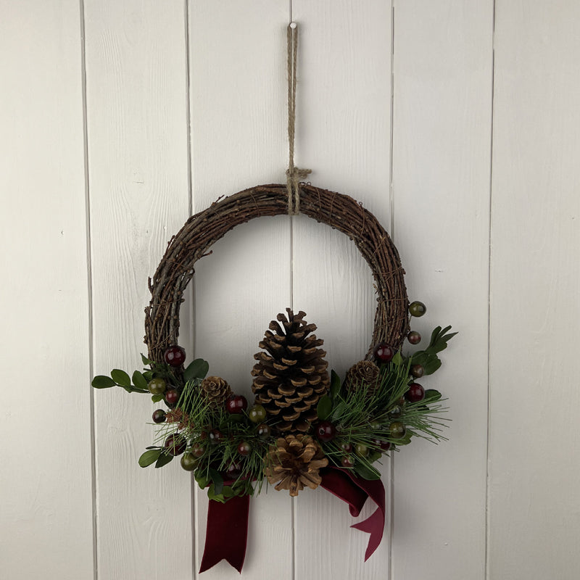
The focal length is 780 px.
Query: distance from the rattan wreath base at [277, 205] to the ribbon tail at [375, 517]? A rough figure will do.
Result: 37 centimeters
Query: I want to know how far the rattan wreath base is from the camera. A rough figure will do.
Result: 88 centimeters
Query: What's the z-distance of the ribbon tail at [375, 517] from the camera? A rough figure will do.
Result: 89 centimeters
